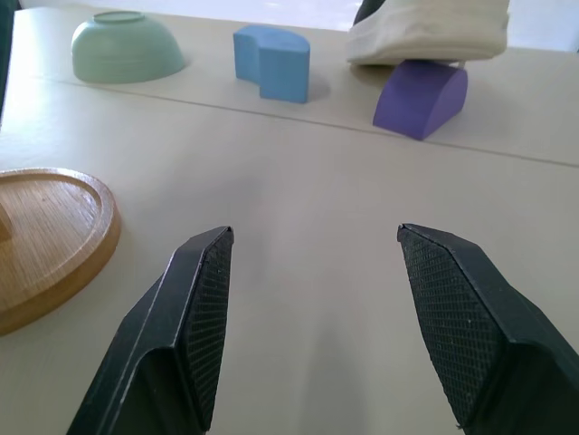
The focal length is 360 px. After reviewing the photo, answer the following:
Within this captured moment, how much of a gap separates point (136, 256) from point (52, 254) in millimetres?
40

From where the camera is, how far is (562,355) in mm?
55

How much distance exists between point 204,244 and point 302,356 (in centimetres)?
8.6

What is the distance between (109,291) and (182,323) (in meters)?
0.137

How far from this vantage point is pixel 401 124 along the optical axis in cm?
30.1

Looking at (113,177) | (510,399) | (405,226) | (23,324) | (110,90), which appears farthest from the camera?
(110,90)

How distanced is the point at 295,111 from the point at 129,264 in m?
0.218

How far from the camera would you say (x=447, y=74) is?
0.290 metres

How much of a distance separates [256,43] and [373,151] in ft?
0.550

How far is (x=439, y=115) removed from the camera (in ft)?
0.994

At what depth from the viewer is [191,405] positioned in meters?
0.064

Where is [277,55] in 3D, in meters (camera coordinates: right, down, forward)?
(-0.007, -0.150, 0.331)

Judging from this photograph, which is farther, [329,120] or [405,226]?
[329,120]

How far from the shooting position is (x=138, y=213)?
223mm

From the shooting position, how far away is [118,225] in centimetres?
20.8

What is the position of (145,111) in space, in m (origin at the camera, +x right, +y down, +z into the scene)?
(-0.132, -0.100, 0.337)

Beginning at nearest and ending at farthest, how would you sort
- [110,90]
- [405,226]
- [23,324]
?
[405,226], [23,324], [110,90]

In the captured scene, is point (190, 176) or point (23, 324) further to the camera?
point (190, 176)

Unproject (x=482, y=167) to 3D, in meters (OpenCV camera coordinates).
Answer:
(0.153, -0.039, 0.273)

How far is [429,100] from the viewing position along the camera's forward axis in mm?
286

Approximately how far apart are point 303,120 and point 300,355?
0.234 m

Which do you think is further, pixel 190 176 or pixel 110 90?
pixel 110 90

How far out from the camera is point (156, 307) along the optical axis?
0.209 ft
